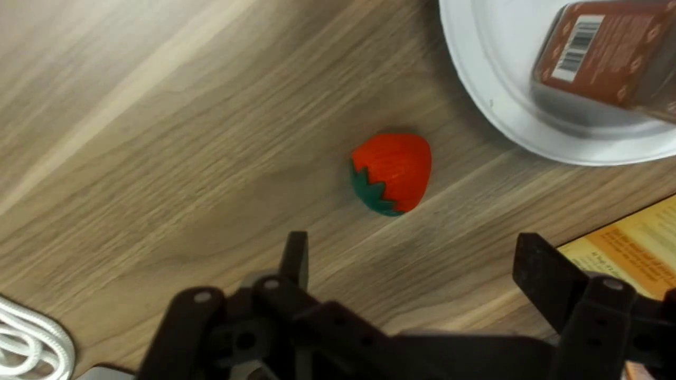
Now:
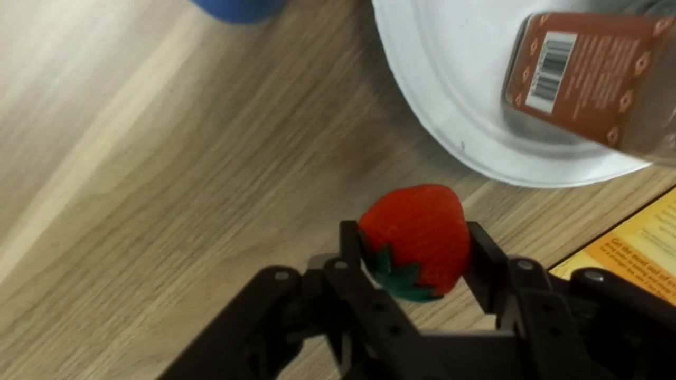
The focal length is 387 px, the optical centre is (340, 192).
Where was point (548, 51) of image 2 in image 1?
[578, 31]
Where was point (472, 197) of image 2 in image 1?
[491, 163]
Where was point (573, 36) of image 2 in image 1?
[601, 17]
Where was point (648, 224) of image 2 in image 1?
[649, 220]
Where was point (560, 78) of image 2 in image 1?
[584, 51]
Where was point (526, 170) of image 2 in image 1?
[543, 139]
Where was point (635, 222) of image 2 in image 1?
[637, 218]
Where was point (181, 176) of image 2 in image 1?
[244, 89]
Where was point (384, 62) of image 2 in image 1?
[436, 20]
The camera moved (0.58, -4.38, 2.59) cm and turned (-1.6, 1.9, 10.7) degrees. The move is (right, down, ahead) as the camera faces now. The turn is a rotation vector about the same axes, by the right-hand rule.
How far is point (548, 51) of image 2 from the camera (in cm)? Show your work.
Match in image 1: (578, 31)
Lens distortion: small
Without the rotation = (578, 31) rotated by (1.6, -1.9, -10.7) degrees = (529, -19)
Parallax in y = -19 − 51 = -70 px
Pixels from centre = -19 − 192 = -211 px
Depth = (focal length × move down − pixels from centre × move ahead) / parallax = (387 × (-4.38) − (-211) × 2.59) / (-70) = (-1695.06 − (-546.49)) / (-70) = -1148.57 / (-70) = 16.4 cm
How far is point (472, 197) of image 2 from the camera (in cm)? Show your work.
Match in image 1: (491, 163)
Lens distortion: small
Without the rotation = (491, 163) rotated by (1.6, -1.9, -10.7) degrees = (468, 126)
Parallax in y = 126 − 197 = -71 px
Pixels from centre = 126 − 192 = -66 px
Depth = (focal length × move down − pixels from centre × move ahead) / parallax = (387 × (-4.38) − (-66) × 2.59) / (-71) = (-1695.06 − (-170.94)) / (-71) = -1524.12 / (-71) = 21.5 cm
